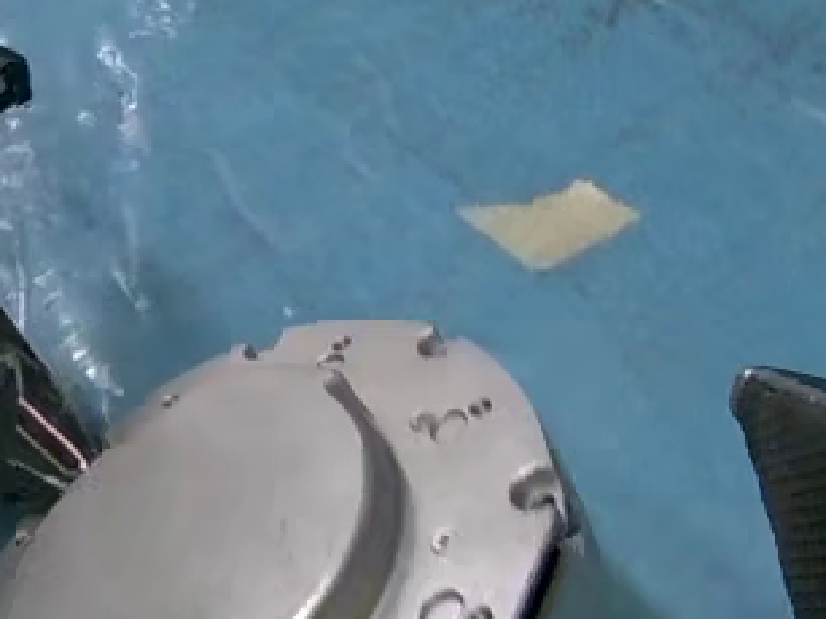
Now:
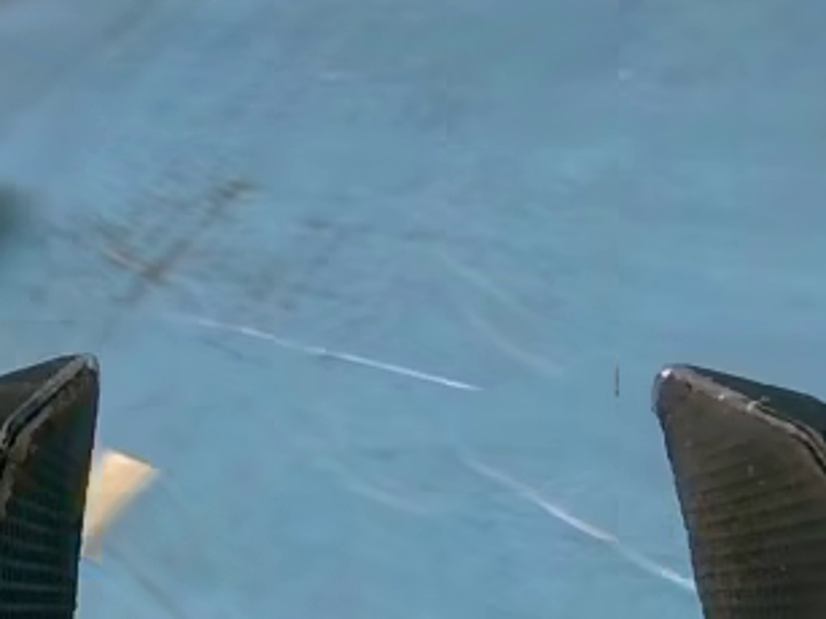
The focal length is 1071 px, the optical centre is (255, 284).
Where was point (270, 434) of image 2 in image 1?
[785, 216]
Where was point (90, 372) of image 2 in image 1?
on the gripper
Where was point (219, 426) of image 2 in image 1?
[718, 188]
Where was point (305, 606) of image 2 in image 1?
out of view
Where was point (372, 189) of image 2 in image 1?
out of view
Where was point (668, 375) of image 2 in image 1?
on the gripper
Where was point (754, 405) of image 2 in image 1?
on the gripper
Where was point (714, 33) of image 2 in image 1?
out of view
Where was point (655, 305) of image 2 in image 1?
out of view
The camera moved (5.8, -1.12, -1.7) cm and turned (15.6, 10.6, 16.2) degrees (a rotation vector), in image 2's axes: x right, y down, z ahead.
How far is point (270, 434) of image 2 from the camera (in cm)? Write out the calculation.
Match in image 1: (785, 216)
Lens distortion: small
Without the rotation = (785, 216) rotated by (-15.6, -10.6, -16.2) degrees = (562, 392)
Shift in x = 562 − 270 = 292 px
Pixels from centre = 562 − 255 = 307 px
Depth = (focal length × move right − pixels from centre × move ahead) ÷ shift = (1071 × 5.8 − 307 × (-1.7)) ÷ 292 = (6211.8 − (-521.9)) ÷ 292 = 6733.7 ÷ 292 = 23.1 cm
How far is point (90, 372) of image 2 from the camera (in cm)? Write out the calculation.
Match in image 1: it moves with the camera, so can't triangulate
Depth by eye ≈ 9.7 cm
